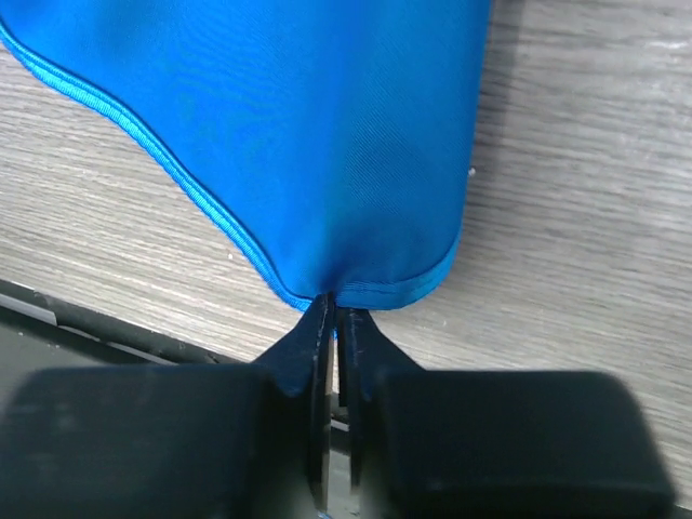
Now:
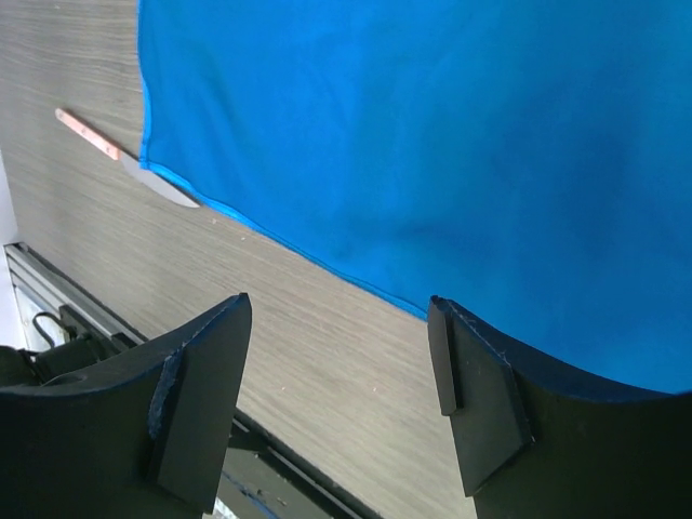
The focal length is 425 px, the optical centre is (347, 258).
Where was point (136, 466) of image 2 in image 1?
on the gripper
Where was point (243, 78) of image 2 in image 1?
out of view
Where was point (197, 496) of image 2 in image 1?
on the gripper
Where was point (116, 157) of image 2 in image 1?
out of view
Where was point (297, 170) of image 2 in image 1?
out of view
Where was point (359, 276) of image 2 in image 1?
out of view
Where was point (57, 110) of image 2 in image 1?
out of view
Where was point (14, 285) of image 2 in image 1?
out of view
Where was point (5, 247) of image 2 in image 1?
out of view
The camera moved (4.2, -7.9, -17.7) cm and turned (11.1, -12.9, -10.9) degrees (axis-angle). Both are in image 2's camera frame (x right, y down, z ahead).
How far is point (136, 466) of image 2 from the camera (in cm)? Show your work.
In image 1: it moves with the camera, so can't triangulate
Depth by eye ≈ 7.2 cm
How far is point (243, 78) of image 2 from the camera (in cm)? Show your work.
In image 1: out of view, so can't triangulate
Depth by eye ≈ 27.6 cm
